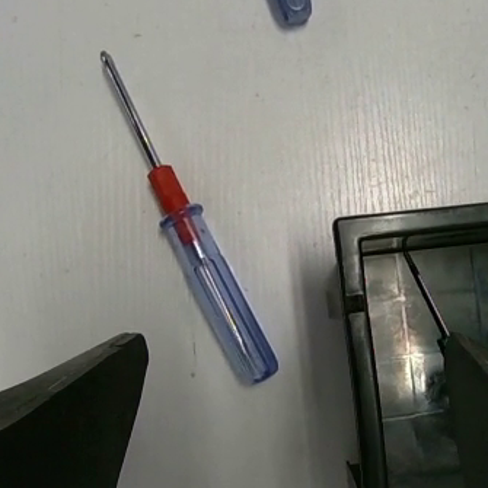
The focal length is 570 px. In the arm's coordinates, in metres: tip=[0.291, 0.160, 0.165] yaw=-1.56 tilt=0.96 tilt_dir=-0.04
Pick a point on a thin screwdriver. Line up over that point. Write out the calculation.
Thin screwdriver: at (424, 294)
Where the gripper would land: (284, 338)
Gap right in the image ≈ 0.075 m
Gap up in the image ≈ 0.024 m
Image right, in the arm's axes = (cos(yaw), sin(yaw)) = (cos(-1.56), sin(-1.56)) = (0.011, -1.000)
Image up, in the arm's axes = (-sin(yaw), cos(yaw)) = (1.000, 0.011)
Move = gap right * image right + gap up * image up = 0.075 * (0.011, -1.000) + 0.024 * (1.000, 0.011) = (0.025, -0.075) m
Goal = tip + move = (0.291, 0.160) + (0.025, -0.075) = (0.316, 0.085) m
Distance to move = sqrt(0.025^2 + (-0.075)^2) = 0.079 m
Already lined up (within 0.02 m)? 0.079 >= 0.02, so no
